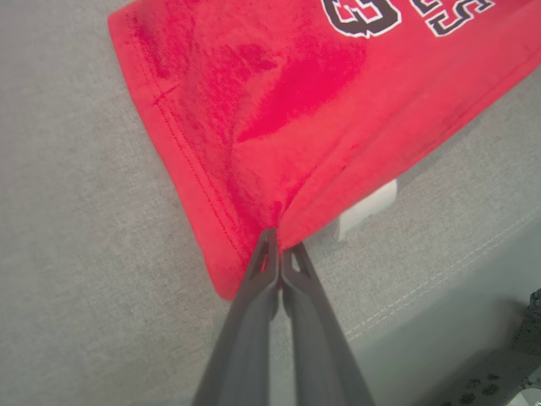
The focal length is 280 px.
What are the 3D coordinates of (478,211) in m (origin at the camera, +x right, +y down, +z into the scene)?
(0.148, 0.006, 0.189)

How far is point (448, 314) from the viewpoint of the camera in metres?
0.18

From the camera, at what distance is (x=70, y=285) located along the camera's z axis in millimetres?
147

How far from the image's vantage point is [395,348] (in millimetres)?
172

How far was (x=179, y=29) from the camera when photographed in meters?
0.16

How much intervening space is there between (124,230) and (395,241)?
16.1 cm

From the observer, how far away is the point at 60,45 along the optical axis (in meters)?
0.18

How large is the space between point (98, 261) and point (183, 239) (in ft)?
0.15

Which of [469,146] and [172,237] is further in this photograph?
[469,146]

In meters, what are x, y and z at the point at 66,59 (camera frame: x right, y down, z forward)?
(-0.129, -0.091, 0.175)

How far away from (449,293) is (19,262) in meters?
0.26

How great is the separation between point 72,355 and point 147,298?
0.04 m

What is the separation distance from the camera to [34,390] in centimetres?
13.8

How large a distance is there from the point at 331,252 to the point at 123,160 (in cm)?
13.2

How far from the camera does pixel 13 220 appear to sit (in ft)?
0.49

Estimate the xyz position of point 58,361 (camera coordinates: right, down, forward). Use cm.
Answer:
(-10.7, 8.0, 14.1)

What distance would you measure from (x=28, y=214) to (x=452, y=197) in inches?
10.18

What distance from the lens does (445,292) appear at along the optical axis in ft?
0.60

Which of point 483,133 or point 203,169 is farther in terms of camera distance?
point 483,133

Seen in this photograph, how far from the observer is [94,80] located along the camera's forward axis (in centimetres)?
17.2

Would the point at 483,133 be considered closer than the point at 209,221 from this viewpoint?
No
